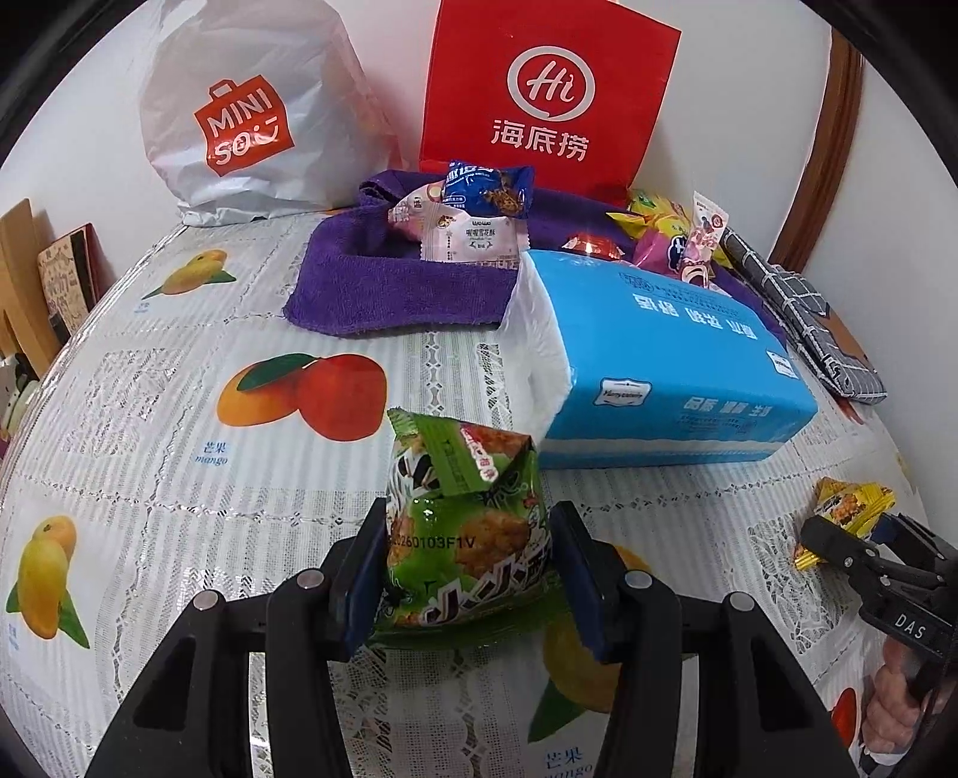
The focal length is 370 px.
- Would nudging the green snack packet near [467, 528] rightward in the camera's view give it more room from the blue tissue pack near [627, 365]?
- No
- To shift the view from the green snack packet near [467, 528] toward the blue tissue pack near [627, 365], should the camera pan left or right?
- Right
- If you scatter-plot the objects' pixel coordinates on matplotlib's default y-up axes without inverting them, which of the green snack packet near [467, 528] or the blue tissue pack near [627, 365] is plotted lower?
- The blue tissue pack
